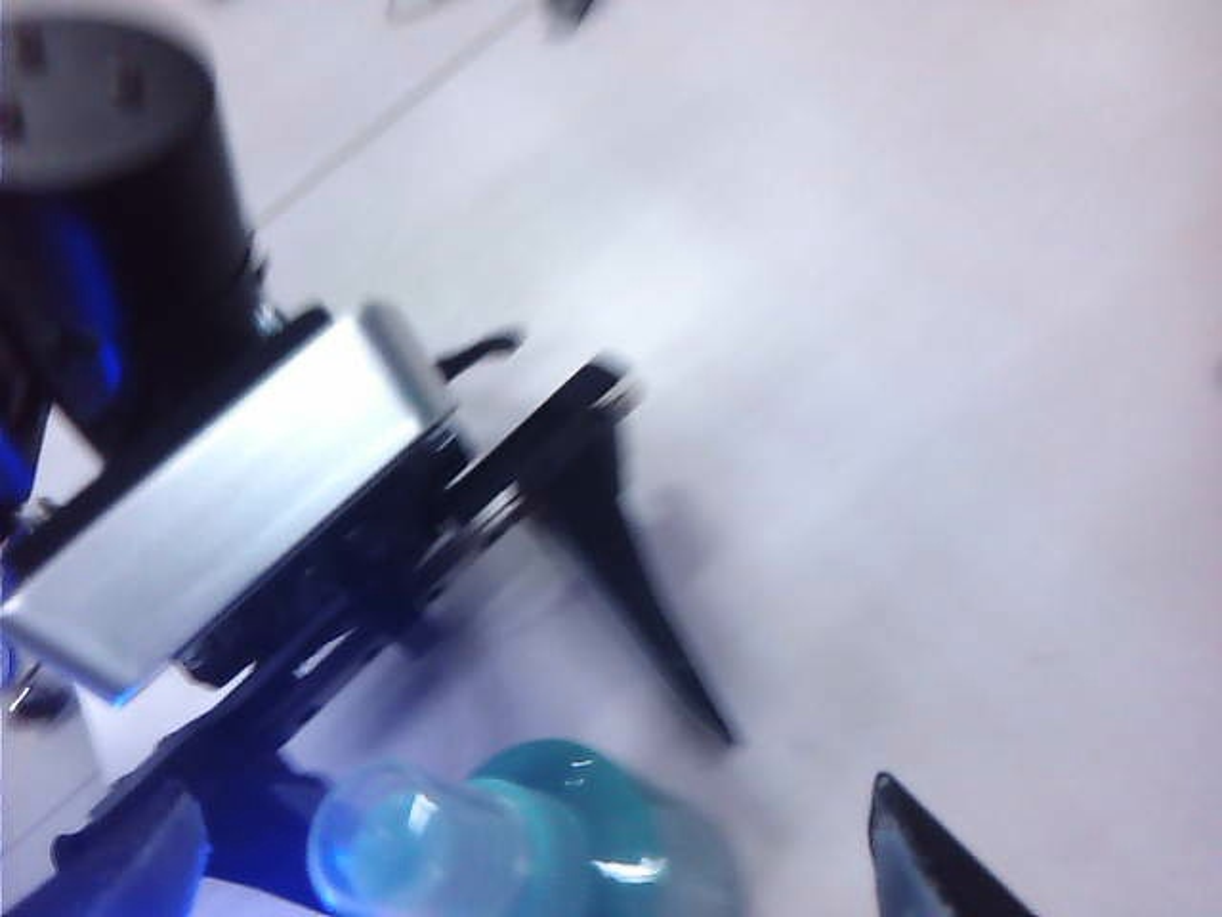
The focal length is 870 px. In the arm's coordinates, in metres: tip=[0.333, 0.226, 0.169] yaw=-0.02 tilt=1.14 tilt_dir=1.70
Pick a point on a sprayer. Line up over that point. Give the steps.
Sprayer: at (621, 841)
Going straight down, the gripper lands at: (764, 914)
Error right in the image ≈ -0.012 m
Error up in the image ≈ 0.005 m
Image right, in the arm's axes = (cos(yaw), sin(yaw)) = (cos(-0.02), sin(-0.02)) = (1.000, -0.020)
Image up, in the arm's axes = (-sin(yaw), cos(yaw)) = (0.020, 1.000)
Move = error right × image right + error up × image up = -0.012 × (1.000, -0.020) + 0.005 × (0.020, 1.000) = (-0.012, 0.005) m
Goal = tip + move = (0.333, 0.226) + (-0.012, 0.005) = (0.321, 0.231) m
Distance to move = √((-0.012)² + 0.005²) = 0.013 m
Already lined up (within 0.02 m)? 0.013 < 0.02, so yes
